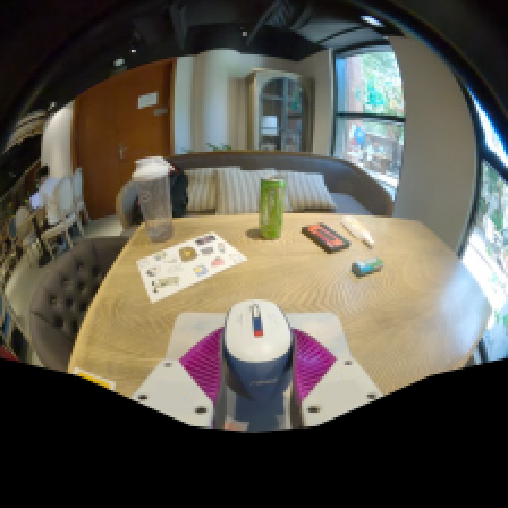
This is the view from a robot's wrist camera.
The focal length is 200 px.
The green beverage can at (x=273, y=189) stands 143mm high.
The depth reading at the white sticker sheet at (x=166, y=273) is 382mm.
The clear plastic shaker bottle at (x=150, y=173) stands 204mm high.
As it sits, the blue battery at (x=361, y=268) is 20mm tall.
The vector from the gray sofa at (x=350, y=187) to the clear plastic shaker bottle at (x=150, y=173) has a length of 1477mm.
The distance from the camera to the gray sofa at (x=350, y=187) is 1398mm.
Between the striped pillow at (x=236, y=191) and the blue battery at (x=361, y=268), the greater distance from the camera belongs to the striped pillow.
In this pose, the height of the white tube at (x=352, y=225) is 16mm.
